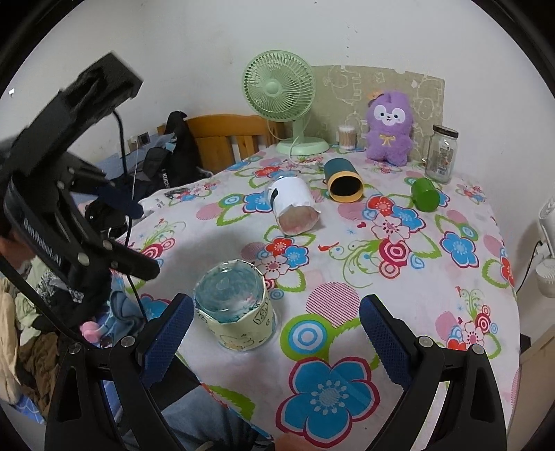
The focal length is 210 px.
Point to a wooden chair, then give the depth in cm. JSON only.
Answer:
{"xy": [222, 139], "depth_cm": 93.0}

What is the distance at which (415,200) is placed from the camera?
0.336 metres

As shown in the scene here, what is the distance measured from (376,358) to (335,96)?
0.712 metres

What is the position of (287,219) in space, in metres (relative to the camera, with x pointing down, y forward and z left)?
(-0.023, 0.289, -0.015)

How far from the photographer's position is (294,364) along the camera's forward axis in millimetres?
172

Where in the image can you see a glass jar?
(441,153)

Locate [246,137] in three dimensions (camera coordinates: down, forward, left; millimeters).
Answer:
(-429, 841, 127)

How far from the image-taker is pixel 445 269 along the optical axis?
0.224 metres

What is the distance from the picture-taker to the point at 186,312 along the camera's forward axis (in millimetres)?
101

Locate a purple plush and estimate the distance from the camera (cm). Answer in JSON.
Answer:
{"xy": [390, 127], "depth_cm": 45.7}

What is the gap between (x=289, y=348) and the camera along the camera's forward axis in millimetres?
186

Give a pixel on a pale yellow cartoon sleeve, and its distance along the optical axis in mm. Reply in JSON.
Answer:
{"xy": [236, 309], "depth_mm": 154}

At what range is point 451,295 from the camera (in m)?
0.193

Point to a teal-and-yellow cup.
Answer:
(342, 180)

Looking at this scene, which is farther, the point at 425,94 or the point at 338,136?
the point at 338,136

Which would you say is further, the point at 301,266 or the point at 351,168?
the point at 351,168

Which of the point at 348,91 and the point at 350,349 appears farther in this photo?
the point at 348,91

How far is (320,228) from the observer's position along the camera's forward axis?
32.4 cm

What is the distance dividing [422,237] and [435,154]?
0.285 meters

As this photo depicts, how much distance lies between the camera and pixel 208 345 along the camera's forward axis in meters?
0.195

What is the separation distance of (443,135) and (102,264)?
24.13 inches

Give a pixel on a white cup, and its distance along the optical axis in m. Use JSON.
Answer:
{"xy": [295, 205], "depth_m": 0.270}

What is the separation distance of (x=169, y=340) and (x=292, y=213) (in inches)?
8.95
